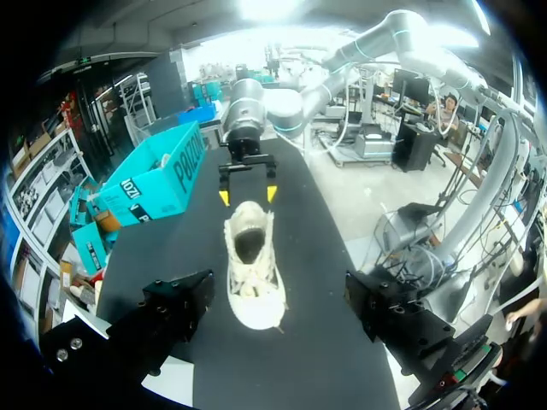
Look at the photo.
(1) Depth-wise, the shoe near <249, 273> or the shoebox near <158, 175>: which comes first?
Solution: Going with the shoe.
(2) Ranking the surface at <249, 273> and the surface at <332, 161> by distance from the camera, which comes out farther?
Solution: The surface at <332, 161> is further.
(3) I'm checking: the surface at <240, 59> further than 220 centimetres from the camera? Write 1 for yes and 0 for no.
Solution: 1
